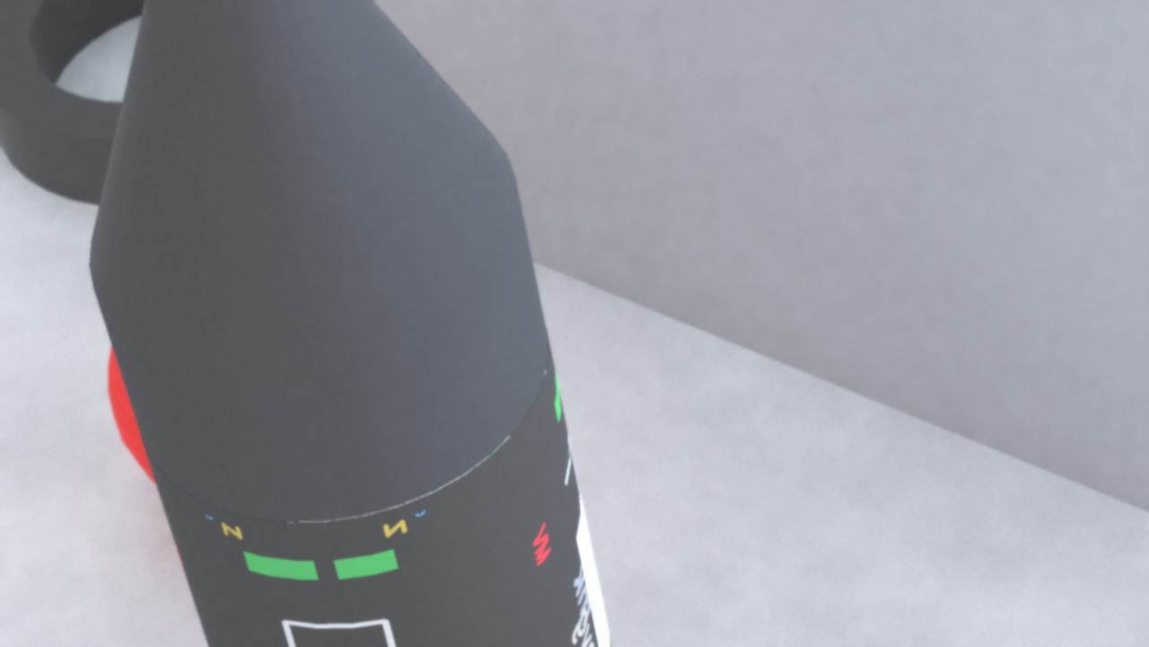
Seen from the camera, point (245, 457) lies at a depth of 56.5 cm.
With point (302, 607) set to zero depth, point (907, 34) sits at 11.5 cm.
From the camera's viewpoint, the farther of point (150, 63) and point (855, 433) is point (855, 433).
